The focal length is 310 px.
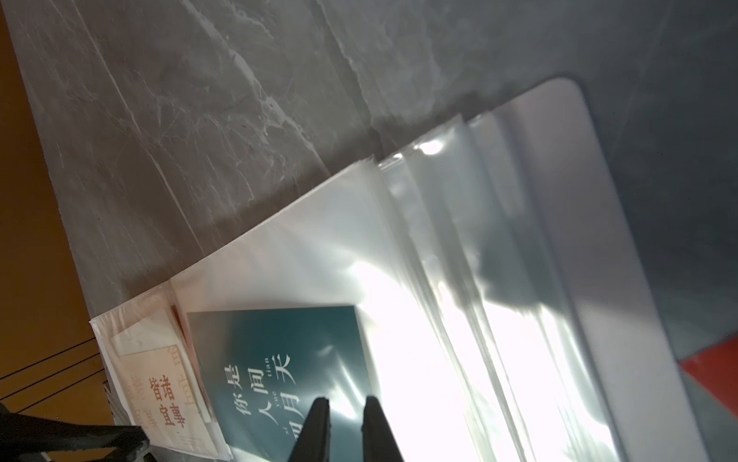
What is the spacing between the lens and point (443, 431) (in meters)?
0.136

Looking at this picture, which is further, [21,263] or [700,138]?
[21,263]

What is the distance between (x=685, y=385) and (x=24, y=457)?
11.48 inches

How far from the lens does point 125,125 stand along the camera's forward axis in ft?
0.843

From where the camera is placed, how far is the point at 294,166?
15.4 cm

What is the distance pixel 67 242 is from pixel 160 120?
0.492 m

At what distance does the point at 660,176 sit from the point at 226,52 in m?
0.186

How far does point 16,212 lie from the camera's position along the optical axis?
18.00 inches

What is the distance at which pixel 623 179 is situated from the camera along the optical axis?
0.089m

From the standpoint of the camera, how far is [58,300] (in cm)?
52.3

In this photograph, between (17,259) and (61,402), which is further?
(61,402)

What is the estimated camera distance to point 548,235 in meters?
0.101

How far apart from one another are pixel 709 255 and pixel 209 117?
8.65 inches

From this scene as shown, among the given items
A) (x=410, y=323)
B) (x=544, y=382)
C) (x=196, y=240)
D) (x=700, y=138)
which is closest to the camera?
(x=700, y=138)

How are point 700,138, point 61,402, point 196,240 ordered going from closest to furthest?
point 700,138
point 196,240
point 61,402

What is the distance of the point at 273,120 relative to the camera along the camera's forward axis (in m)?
0.156

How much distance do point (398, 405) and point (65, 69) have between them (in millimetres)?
447

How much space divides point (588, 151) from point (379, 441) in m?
0.090

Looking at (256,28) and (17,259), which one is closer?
(256,28)

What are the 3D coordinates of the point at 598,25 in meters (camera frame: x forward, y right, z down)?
(0.084, 0.057, -0.048)

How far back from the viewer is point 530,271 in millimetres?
106

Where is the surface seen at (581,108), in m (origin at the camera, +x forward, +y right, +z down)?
(0.090, 0.057, -0.031)

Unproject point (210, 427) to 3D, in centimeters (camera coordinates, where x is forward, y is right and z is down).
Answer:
(24.7, -13.2, 15.1)
